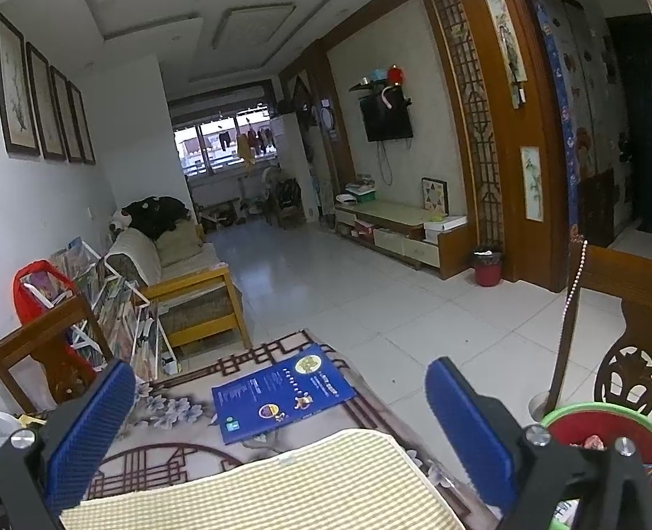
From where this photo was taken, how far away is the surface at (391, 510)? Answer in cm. Approx. 39.5 centimeters.
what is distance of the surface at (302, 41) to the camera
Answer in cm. Approx. 377.7 centimeters.
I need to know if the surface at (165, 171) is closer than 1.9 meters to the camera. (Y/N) N.
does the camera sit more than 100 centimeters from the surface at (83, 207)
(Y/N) Y.
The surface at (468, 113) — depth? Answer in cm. Approx. 231.1 centimeters.
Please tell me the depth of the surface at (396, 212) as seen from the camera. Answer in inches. Approx. 132.8 inches.
